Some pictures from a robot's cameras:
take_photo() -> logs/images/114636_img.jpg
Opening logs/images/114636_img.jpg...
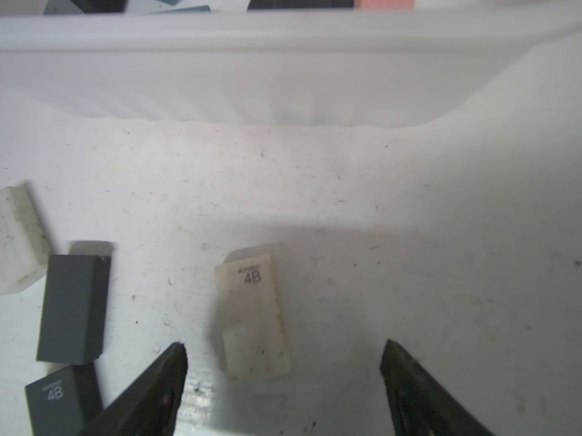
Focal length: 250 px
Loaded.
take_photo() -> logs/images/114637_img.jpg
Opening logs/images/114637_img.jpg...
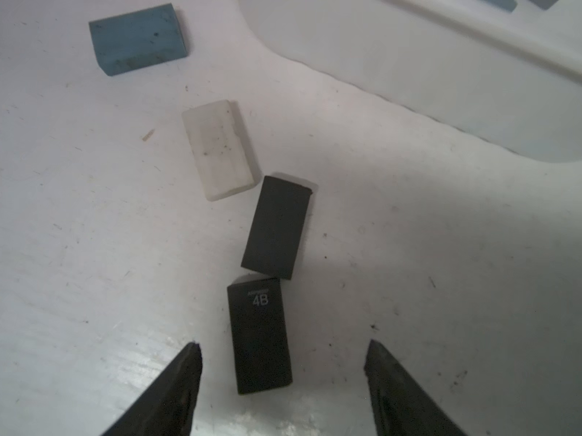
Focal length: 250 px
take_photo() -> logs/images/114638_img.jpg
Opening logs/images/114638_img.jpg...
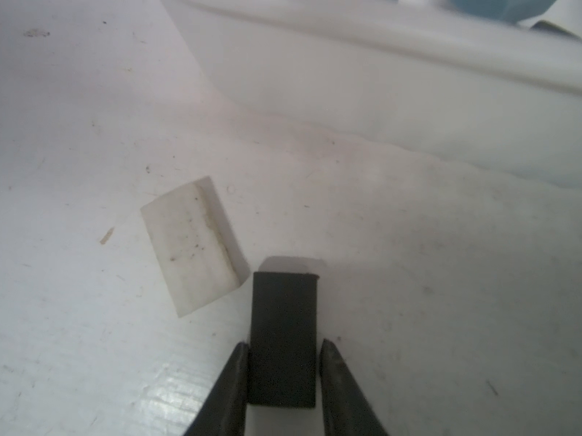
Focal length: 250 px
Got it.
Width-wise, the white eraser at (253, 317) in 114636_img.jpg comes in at 1.0 inches.
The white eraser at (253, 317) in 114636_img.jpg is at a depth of 4.0 inches.
